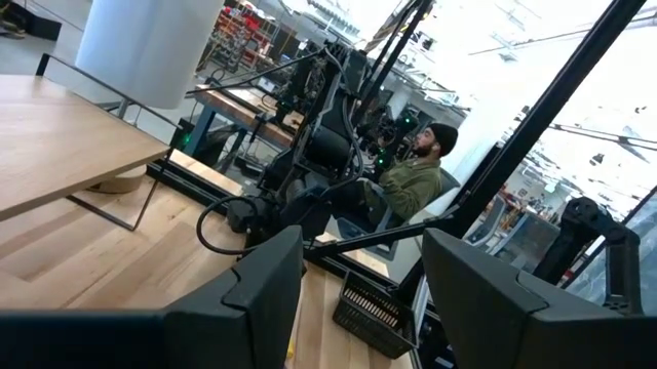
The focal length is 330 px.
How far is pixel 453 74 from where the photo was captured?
169.64 inches

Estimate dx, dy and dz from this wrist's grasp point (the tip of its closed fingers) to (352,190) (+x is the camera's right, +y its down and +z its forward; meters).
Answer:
(0.130, -0.004, 2.009)

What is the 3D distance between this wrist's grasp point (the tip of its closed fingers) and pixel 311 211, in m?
0.32

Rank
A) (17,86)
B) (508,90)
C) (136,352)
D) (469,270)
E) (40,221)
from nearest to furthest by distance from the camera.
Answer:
(136,352)
(469,270)
(17,86)
(40,221)
(508,90)

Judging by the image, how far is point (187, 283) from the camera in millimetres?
477

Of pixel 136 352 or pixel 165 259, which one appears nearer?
pixel 136 352

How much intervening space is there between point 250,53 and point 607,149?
425.8 cm

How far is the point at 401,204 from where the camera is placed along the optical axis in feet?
6.76

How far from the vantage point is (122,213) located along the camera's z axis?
0.53m

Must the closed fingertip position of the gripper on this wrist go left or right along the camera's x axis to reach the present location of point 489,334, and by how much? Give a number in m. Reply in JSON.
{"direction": "right", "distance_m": 0.023}

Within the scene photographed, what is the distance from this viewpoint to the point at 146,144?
0.45m

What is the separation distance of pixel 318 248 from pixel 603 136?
4.21m

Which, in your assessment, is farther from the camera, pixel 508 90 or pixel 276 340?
pixel 508 90

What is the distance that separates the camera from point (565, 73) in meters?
0.59

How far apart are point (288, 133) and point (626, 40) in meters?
3.33

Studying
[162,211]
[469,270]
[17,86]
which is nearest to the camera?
[469,270]

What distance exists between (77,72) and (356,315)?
56.8cm

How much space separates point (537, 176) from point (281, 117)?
141.33 inches

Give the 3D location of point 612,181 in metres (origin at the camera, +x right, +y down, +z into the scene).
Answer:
(3.023, -0.062, 3.532)

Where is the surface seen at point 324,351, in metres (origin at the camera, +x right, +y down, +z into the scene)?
(-0.009, 0.250, 0.507)

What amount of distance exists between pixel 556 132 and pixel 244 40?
4.02 meters

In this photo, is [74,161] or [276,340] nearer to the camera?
[276,340]

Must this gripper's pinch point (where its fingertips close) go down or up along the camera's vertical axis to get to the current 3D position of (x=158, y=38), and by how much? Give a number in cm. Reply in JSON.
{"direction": "up", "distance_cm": 23.1}

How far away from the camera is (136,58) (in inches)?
18.44

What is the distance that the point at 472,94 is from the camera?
170.65 inches

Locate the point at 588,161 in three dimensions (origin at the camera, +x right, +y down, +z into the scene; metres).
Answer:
(3.018, -0.307, 3.851)

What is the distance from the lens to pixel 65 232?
0.44 metres
